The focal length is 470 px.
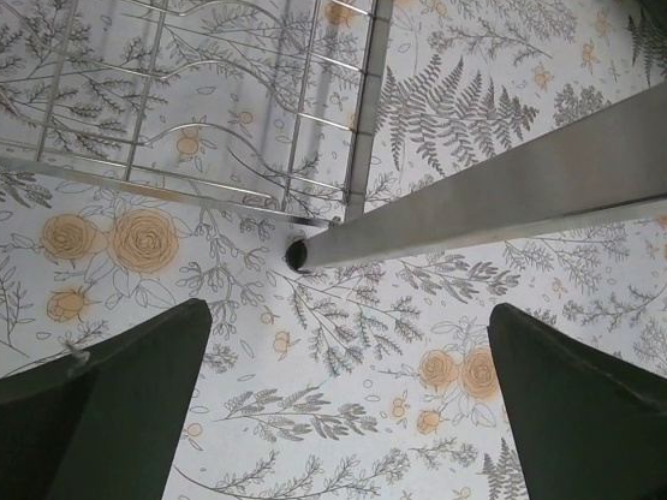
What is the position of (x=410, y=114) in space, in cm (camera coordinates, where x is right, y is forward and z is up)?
(5.8, 34.9, 10.1)

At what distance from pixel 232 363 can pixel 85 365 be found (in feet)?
0.699

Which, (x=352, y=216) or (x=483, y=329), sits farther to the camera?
(x=483, y=329)

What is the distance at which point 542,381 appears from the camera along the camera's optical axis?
0.104 metres

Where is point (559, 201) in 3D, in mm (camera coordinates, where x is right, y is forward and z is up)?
(43, 87, 9)

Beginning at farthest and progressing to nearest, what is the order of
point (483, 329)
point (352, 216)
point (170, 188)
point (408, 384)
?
1. point (483, 329)
2. point (408, 384)
3. point (170, 188)
4. point (352, 216)

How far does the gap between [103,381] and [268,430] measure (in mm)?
231

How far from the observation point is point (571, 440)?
0.090m

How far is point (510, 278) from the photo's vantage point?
1.209 feet

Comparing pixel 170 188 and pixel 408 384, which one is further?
pixel 408 384

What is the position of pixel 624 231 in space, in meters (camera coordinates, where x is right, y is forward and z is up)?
(0.265, 0.410, 0.017)

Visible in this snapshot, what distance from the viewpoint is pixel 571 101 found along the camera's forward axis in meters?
0.399

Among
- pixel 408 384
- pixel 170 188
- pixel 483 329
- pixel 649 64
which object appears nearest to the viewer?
pixel 170 188

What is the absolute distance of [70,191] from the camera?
277 millimetres

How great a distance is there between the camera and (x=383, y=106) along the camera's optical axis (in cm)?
34.5

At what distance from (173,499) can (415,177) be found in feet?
0.877

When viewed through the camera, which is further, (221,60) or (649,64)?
(649,64)

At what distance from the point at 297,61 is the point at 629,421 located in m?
0.307

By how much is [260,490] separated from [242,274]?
0.460 ft

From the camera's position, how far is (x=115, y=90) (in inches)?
11.34

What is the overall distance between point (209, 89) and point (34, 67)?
0.097 m

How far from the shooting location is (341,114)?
331mm

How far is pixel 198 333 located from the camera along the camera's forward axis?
14.5cm
